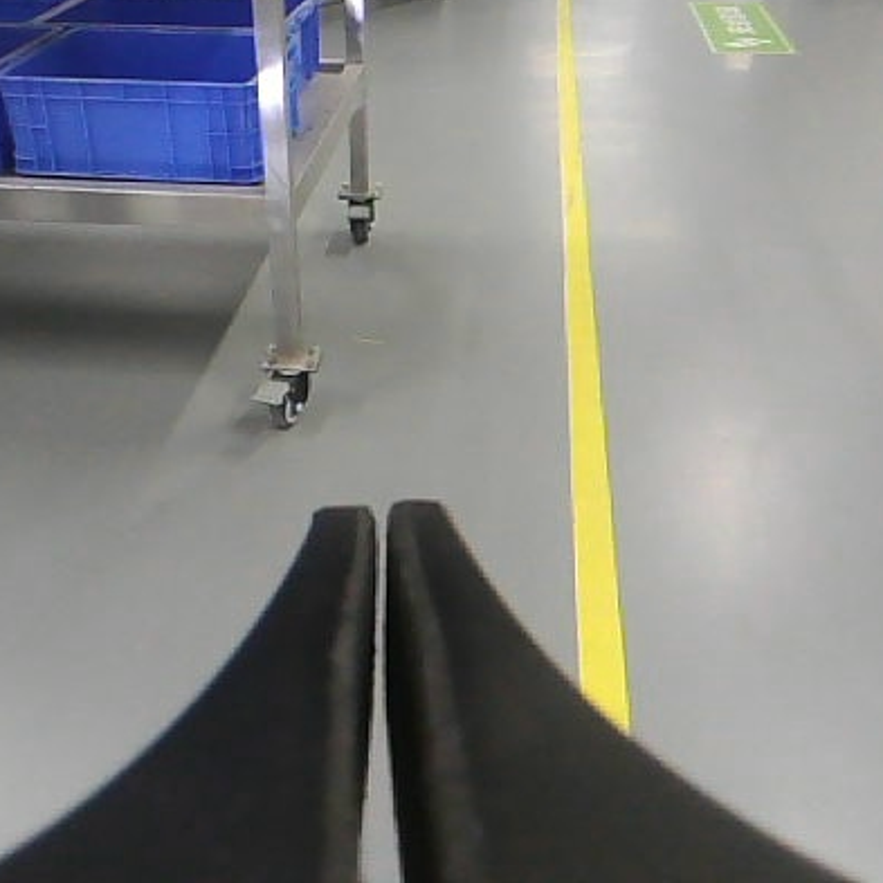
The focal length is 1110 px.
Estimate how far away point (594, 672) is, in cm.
131.6
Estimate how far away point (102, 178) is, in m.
1.764
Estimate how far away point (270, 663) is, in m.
0.084
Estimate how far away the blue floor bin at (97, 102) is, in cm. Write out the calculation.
Physical span ≈ 40.4 cm
Opposite edges: (4, 98), (258, 110)
Span in the image = √((258 - 4)² + (110 - 98)²) = 254 px
Depth = focal length × physical span / span in the image = 1110 × 40.4 / 254 = 176.6 cm
